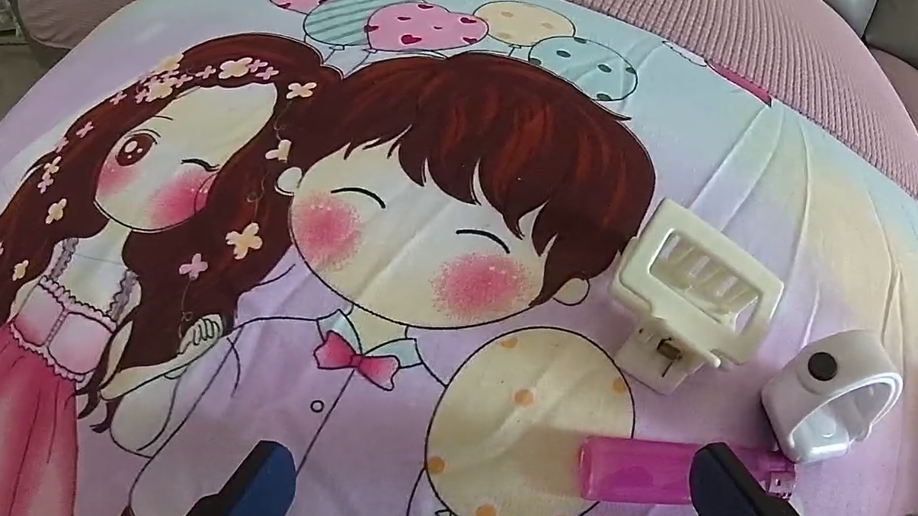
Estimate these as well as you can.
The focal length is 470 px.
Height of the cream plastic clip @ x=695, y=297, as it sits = 2.9 cm
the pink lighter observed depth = 12.5 cm
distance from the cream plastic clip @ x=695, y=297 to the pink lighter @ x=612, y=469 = 6.1 cm
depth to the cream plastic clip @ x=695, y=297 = 14.1 cm
